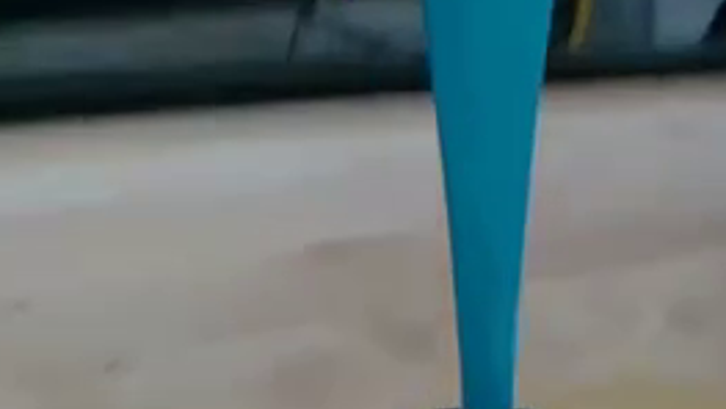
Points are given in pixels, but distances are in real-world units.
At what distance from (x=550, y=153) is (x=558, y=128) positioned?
0.089 feet

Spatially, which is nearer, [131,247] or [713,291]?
[131,247]

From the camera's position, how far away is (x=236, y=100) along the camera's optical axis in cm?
49.4

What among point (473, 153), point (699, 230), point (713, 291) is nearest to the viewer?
point (473, 153)

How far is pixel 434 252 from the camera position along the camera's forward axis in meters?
0.431

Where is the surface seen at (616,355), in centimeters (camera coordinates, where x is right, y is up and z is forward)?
(11.4, -6.8, 39.3)

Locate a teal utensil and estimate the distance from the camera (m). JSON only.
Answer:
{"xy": [481, 114], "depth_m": 0.104}

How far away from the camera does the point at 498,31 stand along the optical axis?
0.341 ft

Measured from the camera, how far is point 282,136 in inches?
19.17

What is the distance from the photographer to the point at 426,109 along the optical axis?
0.529m

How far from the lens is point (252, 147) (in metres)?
0.474

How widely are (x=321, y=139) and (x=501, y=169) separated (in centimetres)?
38.9

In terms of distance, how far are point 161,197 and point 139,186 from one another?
0.013 m

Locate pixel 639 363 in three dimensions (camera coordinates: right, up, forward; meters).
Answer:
(0.124, -0.071, 0.391)

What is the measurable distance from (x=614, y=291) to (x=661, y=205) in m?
0.085

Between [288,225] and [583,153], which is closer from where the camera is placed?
[288,225]

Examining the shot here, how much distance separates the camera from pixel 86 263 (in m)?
0.390

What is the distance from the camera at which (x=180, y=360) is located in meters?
0.355
